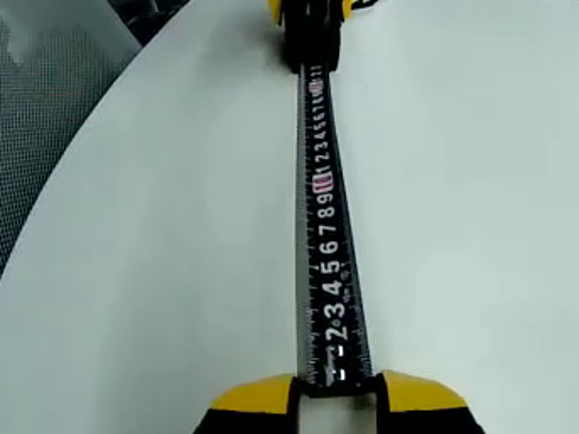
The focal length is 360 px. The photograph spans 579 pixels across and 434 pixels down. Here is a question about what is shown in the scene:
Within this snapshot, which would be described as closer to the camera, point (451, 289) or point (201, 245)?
point (451, 289)

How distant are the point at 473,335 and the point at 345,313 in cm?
5.7

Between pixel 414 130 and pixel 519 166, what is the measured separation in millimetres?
71

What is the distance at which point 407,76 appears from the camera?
0.258 m

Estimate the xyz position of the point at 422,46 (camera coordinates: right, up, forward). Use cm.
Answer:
(12.1, 16.2, 29.2)

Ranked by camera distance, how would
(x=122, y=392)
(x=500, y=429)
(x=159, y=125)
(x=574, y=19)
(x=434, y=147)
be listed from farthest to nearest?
(x=574, y=19)
(x=159, y=125)
(x=434, y=147)
(x=122, y=392)
(x=500, y=429)

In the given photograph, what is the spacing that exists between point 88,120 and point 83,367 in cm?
23.0

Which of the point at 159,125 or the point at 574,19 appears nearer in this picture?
the point at 159,125

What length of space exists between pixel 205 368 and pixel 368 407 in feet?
0.223

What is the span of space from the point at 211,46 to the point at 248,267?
10.90 inches

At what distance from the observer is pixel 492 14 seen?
1.160ft

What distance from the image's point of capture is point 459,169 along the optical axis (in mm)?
188

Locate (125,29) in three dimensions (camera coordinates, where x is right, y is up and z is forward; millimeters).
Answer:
(-214, 228, 371)

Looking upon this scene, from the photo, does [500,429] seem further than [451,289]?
No

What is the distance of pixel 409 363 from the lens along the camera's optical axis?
127 mm

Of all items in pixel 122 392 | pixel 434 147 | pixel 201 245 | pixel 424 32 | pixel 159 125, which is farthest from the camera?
pixel 424 32

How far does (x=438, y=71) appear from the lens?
259 mm

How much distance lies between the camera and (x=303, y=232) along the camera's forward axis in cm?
16.0

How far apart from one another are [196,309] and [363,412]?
0.278 ft

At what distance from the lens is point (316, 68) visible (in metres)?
0.258

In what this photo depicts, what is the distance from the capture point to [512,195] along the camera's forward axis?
171 millimetres

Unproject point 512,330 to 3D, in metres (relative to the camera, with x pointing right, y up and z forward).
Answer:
(0.093, -0.050, 0.126)

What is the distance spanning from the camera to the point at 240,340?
14.5cm
